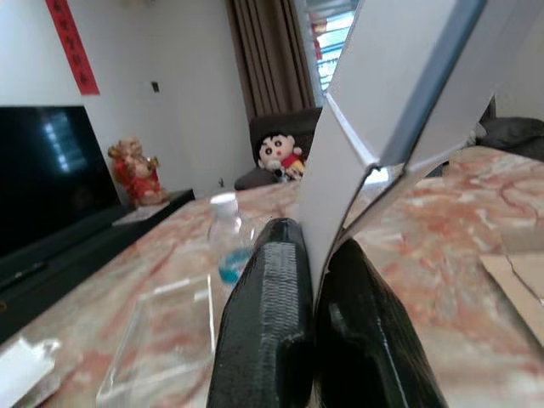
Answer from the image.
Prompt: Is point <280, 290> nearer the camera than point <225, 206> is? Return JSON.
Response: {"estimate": true}

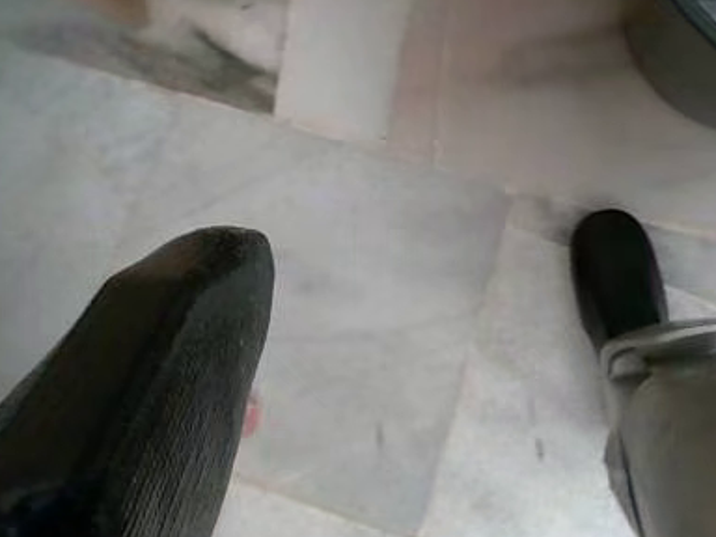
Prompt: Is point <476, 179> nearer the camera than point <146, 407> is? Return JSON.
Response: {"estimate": false}

